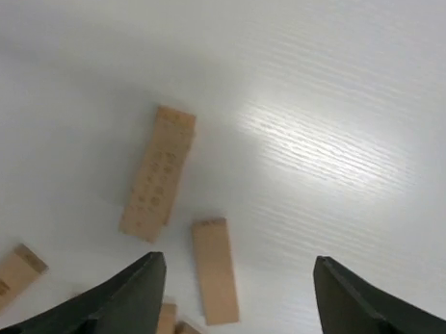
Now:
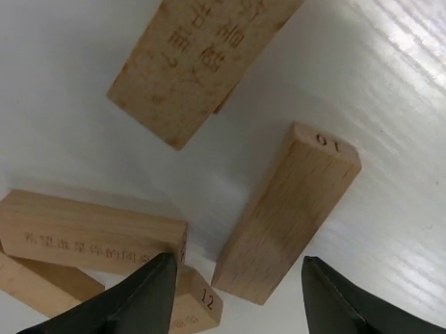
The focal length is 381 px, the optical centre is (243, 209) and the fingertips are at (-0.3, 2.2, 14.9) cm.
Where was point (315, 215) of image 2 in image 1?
[230, 258]
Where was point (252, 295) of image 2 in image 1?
[229, 317]
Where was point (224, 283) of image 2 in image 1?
[207, 319]
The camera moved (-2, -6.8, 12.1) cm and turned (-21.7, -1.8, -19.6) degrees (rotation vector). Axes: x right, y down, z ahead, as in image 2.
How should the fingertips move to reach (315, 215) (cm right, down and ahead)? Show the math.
Same point in image 1: (230, 258)
Lens distortion: small
With the camera's turn undone = (230, 258) rotated by (21.7, 1.8, 19.6) degrees = (251, 109)
Parallax in y = 109 - 215 = -106 px
Pixels from centre = 109 - 209 = -100 px
Depth = (focal length * move down - pixels from centre * move ahead) / parallax = (381 * (-6.8) - (-100) * 12.1) / (-106) = (-2590.8 - (-1210)) / (-106) = -1380.8 / (-106) = 13.0 cm
Right of the camera = (x - centre x) * depth / focal length = (315 - 243) * 13.0 / 381 = 2.5 cm
Down from the camera = (y - centre y) * depth / focal length = (215 - 209) * 13.0 / 381 = 0.2 cm
From the fingertips = (right, down, depth) - fingertips = (2.5, 0.2, 13.0) - (-0.3, 2.2, 14.9) = (2.8, -2.0, -1.9) cm
Between the fingers? no
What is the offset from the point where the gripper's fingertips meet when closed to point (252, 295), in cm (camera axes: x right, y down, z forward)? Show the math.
Same point in image 1: (229, 317)
Lens distortion: small
With the camera's turn undone = (229, 317) rotated by (21.7, 1.8, 19.6) degrees = (231, 164)
Parallax in y = 164 - 295 = -131 px
Pixels from centre = 164 - 209 = -45 px
Depth = (focal length * move down - pixels from centre * move ahead) / parallax = (381 * (-6.8) - (-45) * 12.1) / (-131) = (-2590.8 - (-544.5)) / (-131) = -2046.3 / (-131) = 15.6 cm
Right of the camera = (x - centre x) * depth / focal length = (252 - 243) * 15.6 / 381 = 0.4 cm
Down from the camera = (y - centre y) * depth / focal length = (295 - 209) * 15.6 / 381 = 3.5 cm
From the fingertips = (right, down, depth) - fingertips = (0.4, 3.5, 15.6) - (-0.3, 2.2, 14.9) = (0.7, 1.3, 0.7) cm
Between the fingers? maybe
